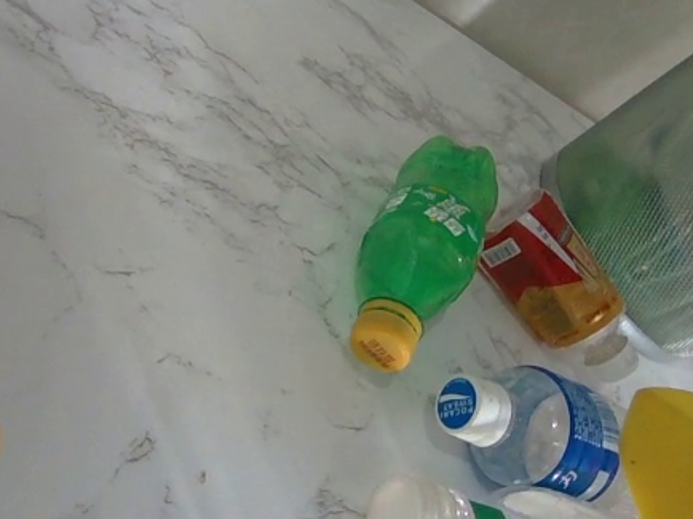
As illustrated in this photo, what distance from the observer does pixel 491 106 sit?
572 millimetres

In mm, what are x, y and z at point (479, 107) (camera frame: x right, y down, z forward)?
(118, -135, 557)

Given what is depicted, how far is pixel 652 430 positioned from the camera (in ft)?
0.31

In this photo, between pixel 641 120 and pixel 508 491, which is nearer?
pixel 508 491

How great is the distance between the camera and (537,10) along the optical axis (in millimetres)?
612

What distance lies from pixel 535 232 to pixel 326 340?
162 mm

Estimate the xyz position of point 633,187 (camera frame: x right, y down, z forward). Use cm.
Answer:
(21.6, -5.5, 48.4)

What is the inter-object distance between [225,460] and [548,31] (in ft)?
1.84

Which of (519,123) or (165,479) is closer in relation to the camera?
(165,479)

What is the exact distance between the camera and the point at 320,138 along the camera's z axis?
38.4 cm

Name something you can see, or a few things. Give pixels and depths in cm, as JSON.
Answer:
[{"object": "blue-labelled bottle", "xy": [543, 431], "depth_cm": 30.8}, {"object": "red-labelled bottle", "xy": [551, 272], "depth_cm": 40.0}, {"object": "green bottle", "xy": [430, 241], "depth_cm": 31.4}]

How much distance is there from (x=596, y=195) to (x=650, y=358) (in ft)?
0.48

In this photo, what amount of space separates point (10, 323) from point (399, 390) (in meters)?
0.19

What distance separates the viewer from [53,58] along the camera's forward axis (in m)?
0.28

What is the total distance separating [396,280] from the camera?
1.011 ft

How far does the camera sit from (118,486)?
8.55 inches

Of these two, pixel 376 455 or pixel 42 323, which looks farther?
pixel 376 455

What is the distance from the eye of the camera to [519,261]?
40.4 cm
